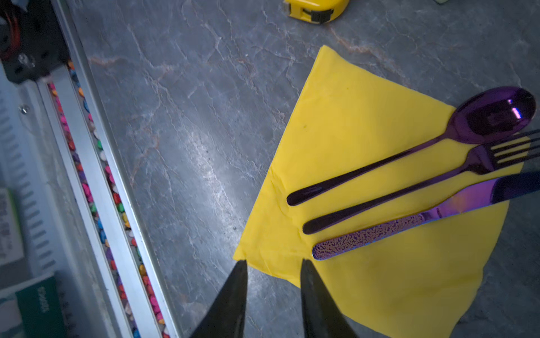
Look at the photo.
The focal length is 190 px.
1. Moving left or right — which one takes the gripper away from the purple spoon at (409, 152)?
left
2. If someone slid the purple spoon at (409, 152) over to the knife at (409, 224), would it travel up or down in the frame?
down
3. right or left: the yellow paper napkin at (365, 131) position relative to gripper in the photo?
right
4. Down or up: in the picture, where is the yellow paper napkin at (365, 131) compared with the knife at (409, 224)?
up
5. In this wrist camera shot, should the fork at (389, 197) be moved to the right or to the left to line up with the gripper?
left
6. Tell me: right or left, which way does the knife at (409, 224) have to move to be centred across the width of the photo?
left
